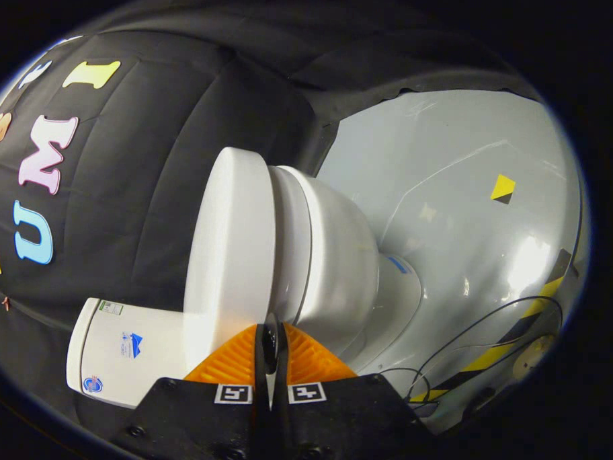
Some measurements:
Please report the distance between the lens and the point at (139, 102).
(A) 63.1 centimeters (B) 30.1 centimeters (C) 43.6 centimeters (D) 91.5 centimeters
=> (C)
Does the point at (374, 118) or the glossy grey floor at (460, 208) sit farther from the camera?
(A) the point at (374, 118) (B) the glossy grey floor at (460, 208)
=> (A)
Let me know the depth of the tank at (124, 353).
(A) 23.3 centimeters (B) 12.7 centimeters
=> (A)
